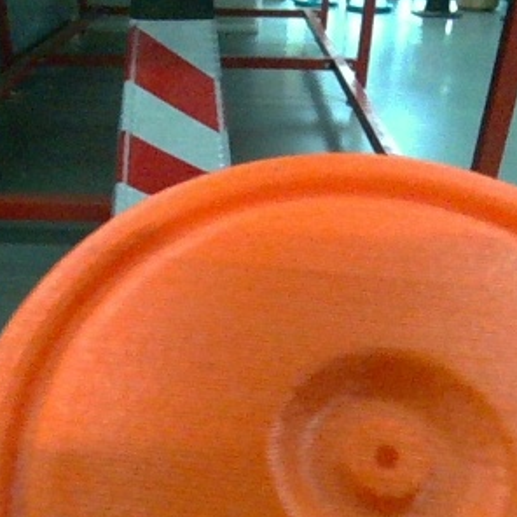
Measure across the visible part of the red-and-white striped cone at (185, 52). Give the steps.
True size ~ 11.2 cm
Edges: (128, 47), (217, 55)
Apparent size = sqrt((217 - 128)**2 + (55 - 47)**2) = 89 px
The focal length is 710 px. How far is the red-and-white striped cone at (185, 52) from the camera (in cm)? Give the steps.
Depth = focal length * true size / apparent size = 710 * 11.2 / 89 = 89.3 cm
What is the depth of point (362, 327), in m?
0.08
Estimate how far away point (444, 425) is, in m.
0.08
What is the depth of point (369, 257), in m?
0.08
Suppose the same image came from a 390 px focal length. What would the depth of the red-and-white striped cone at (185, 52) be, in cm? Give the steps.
Depth = focal length * true size / apparent size = 390 * 11.2 / 89 = 49.1 cm
